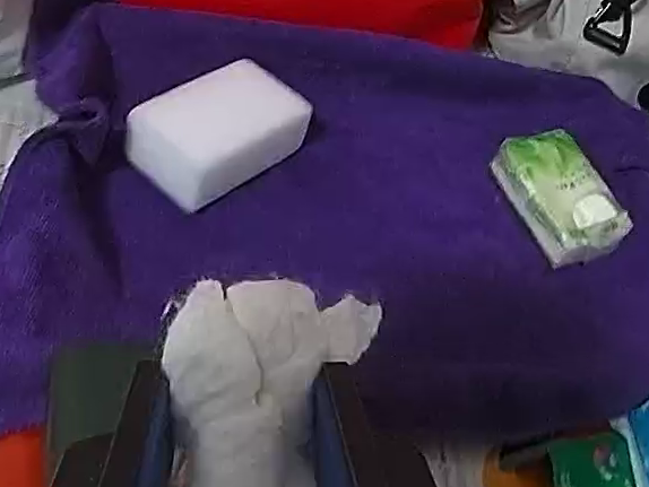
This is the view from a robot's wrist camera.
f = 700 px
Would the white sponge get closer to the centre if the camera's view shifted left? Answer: Yes
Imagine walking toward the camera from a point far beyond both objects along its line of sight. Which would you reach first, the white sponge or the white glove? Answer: The white sponge
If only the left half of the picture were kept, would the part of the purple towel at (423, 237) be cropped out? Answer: Yes
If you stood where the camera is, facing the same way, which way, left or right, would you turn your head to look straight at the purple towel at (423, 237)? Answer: Right
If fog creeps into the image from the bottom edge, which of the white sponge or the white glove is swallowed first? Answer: The white glove
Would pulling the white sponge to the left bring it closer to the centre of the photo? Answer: No
